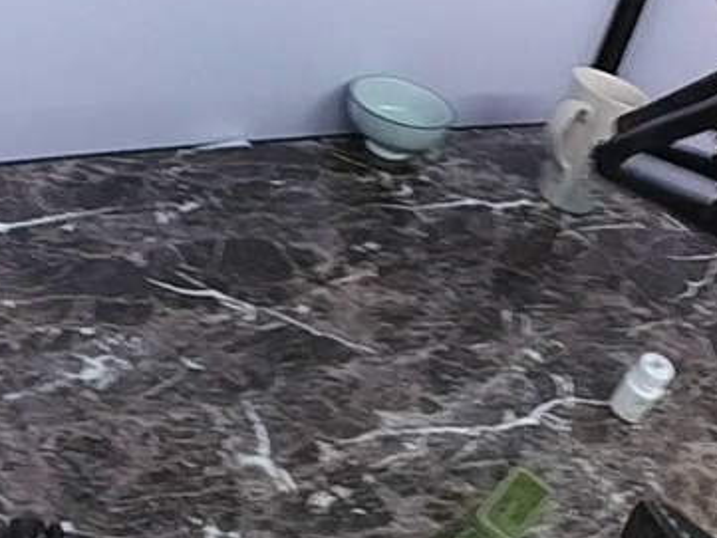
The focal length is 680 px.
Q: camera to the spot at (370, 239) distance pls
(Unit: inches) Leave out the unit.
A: 23.2
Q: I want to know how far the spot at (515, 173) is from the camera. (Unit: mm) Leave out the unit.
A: 754
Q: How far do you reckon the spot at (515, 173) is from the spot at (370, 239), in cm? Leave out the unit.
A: 24.8
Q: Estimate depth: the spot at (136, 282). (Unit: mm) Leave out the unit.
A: 475
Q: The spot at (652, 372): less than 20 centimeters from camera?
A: no
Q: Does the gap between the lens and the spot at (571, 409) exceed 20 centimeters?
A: yes
